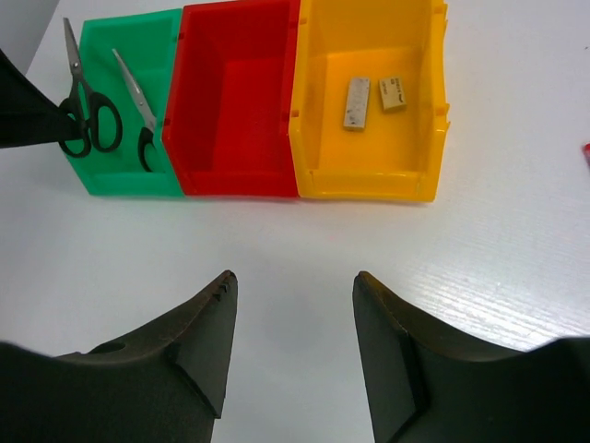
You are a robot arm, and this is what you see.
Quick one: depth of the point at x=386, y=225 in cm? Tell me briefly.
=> Looks like 33.5 cm.
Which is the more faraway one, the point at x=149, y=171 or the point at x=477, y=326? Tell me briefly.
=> That's the point at x=149, y=171.
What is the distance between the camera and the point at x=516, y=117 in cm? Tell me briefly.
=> The depth is 32.5 cm.
